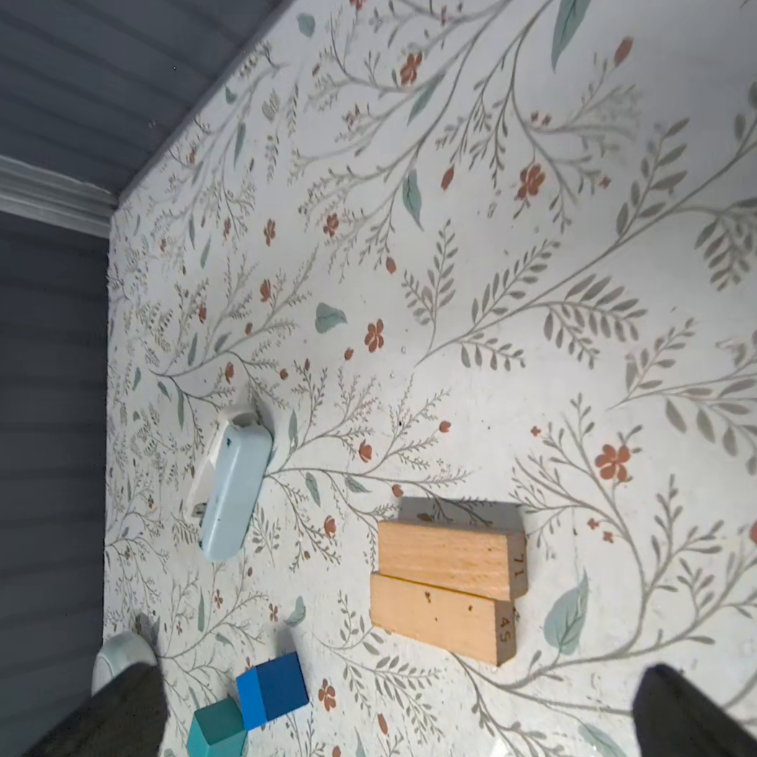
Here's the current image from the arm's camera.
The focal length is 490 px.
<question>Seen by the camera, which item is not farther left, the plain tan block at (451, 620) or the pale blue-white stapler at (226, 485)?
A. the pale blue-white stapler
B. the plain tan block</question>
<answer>B</answer>
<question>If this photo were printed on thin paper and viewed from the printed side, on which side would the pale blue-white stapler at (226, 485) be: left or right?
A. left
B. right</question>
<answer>A</answer>
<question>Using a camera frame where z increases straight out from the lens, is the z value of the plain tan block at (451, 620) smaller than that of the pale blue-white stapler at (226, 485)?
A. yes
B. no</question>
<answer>A</answer>
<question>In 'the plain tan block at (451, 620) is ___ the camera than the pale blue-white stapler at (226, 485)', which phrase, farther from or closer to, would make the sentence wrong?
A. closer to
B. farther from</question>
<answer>B</answer>
